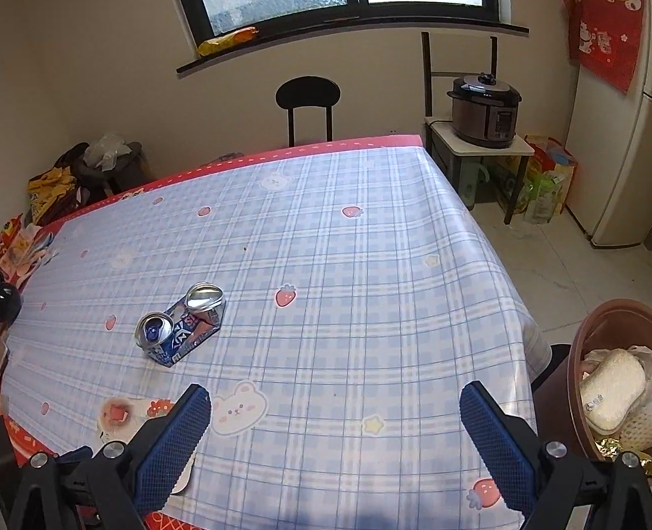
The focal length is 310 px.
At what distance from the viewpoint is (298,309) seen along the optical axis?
1.124 feet

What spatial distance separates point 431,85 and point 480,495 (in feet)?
4.886

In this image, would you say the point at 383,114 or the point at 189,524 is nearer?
the point at 189,524

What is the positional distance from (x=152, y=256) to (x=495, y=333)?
0.516 m

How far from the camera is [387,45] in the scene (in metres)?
1.061

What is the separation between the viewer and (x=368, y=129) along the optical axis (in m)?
1.375

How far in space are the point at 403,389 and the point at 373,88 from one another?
1.331 meters

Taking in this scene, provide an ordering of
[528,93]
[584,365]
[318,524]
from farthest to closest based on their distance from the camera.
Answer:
[528,93] > [584,365] > [318,524]

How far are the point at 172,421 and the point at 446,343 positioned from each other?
0.813 feet

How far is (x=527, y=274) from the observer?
1.125 metres

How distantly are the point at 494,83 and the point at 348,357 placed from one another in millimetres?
1174

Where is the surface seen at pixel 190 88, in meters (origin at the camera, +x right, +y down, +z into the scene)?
(-0.605, -0.809, 1.130)

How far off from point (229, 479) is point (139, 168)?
1.495 metres

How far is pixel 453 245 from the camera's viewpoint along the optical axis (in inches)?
12.96

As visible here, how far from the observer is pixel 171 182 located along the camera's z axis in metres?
0.654

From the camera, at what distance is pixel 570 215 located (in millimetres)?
1298

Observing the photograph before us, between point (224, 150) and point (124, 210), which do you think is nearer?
point (124, 210)

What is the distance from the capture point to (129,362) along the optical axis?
1.114 feet

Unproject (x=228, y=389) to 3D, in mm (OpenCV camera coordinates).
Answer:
(-102, 128, 292)

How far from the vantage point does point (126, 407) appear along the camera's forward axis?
0.283m

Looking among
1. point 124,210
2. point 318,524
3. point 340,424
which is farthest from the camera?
point 124,210

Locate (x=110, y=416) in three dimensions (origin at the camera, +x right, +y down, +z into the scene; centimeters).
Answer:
(-26.7, 17.7, 27.7)
